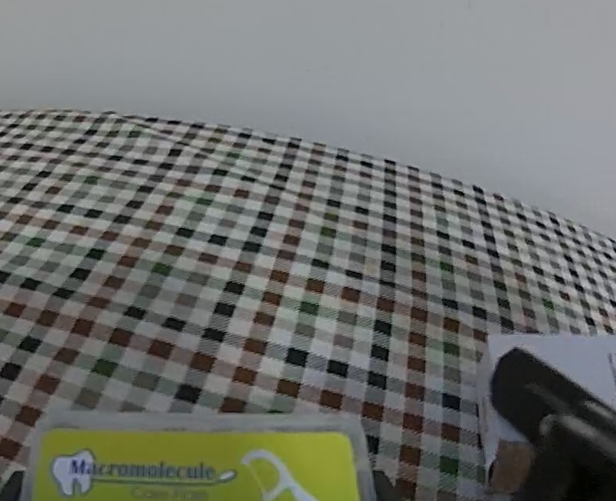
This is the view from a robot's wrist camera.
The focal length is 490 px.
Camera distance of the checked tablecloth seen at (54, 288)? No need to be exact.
approximately 155 millimeters
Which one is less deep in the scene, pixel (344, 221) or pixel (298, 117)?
pixel (344, 221)
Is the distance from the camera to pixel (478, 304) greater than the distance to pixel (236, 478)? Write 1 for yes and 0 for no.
1
